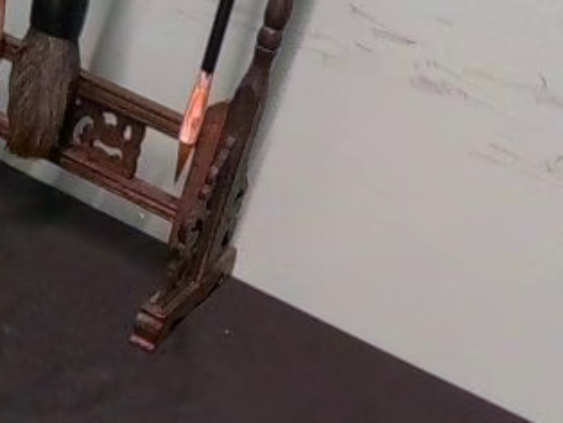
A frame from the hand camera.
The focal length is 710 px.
1. What distance separates the point at (178, 27) from the camera?
42.2 cm
2. Checking: how far is the point at (425, 330) from my camera right now?
41.6 cm
3. What's the camera depth reading for the point at (490, 52)?
35.9 cm
4. What's the spatial distance between the point at (178, 27) and the point at (416, 108)?
14.7 cm
5. Find the depth of the point at (409, 65).
37.7 cm
